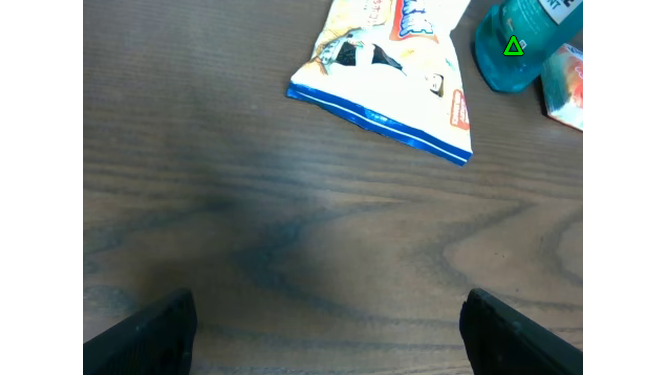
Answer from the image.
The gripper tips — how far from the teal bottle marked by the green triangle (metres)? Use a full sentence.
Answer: The teal bottle marked by the green triangle is located 0.277 meters from the end effector's fingertips.
